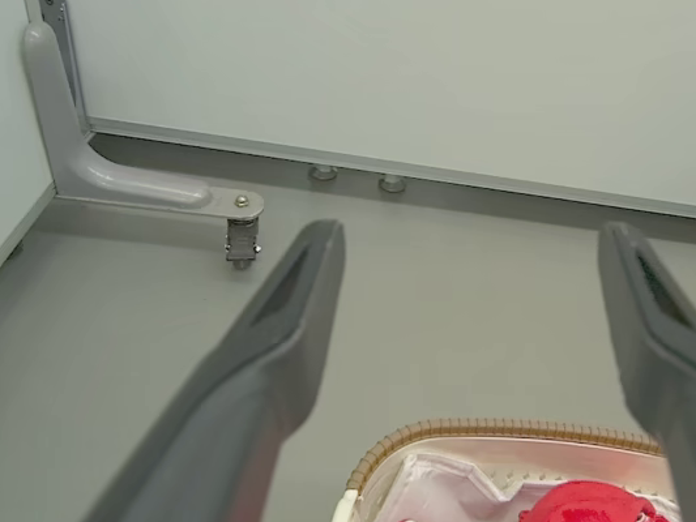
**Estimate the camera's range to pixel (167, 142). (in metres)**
Judging by eye, pixel (167, 142) is 0.858 m from the camera.

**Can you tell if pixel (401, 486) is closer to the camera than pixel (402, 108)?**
Yes.

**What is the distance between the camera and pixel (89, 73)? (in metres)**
From where the picture was taken, pixel (89, 73) is about 0.760 m away.

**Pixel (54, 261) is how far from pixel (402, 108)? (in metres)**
A straight line from pixel (402, 108) to pixel (54, 261) would be 0.419 m long.

